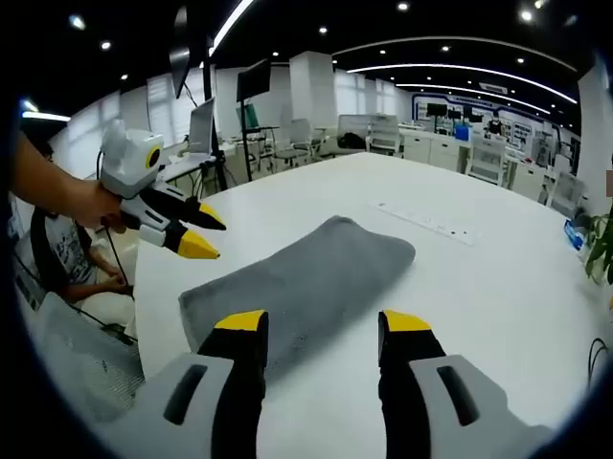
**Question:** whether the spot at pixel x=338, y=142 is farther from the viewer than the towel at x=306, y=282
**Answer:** Yes.

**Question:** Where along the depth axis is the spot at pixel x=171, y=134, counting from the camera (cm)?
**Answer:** 326.8cm.

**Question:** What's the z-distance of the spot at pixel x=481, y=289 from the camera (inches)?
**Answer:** 9.2in.

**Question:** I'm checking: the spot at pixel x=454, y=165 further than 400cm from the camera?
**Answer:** No.

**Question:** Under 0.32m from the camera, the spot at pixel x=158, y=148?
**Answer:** Yes.

